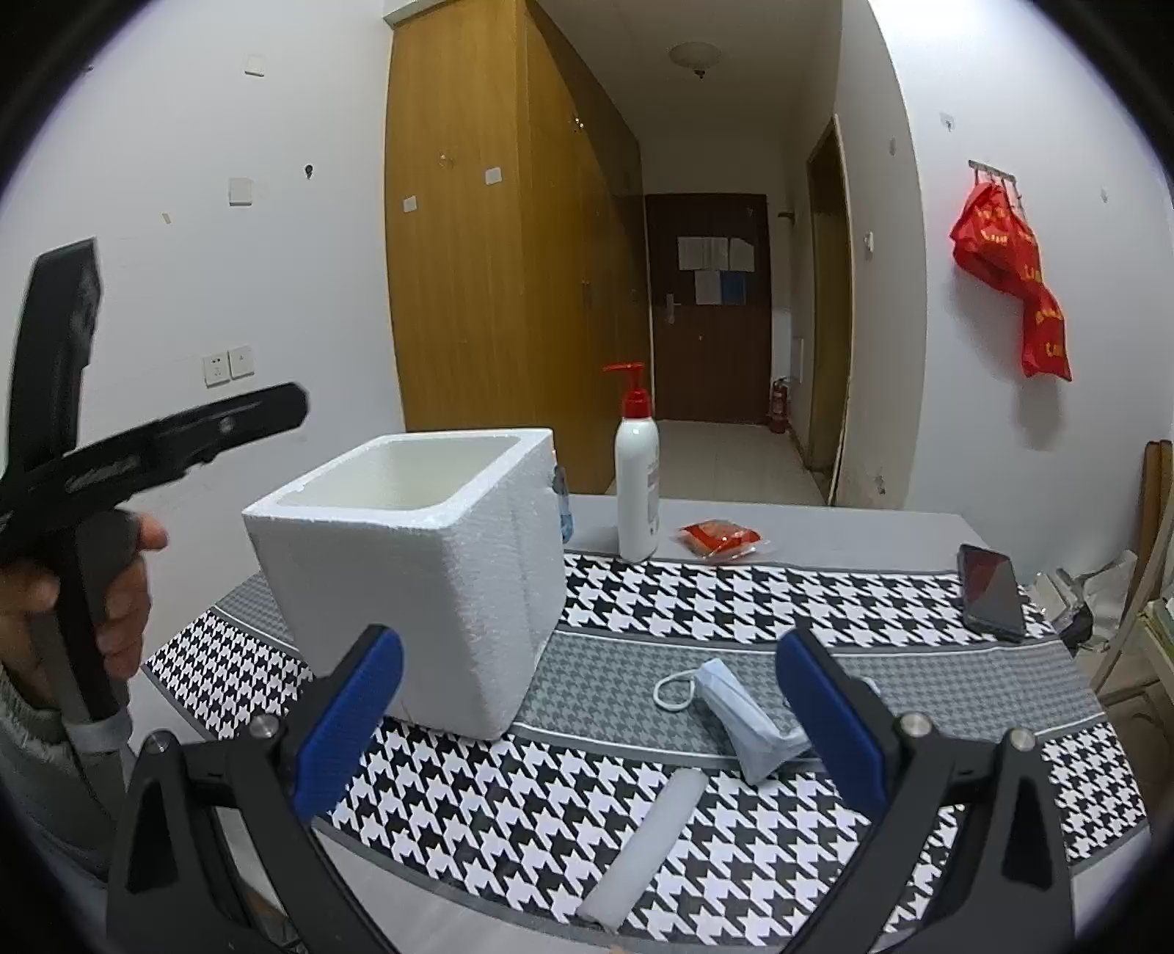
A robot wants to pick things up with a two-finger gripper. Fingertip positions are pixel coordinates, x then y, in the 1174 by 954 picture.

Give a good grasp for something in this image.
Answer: [[686, 547], [765, 544]]

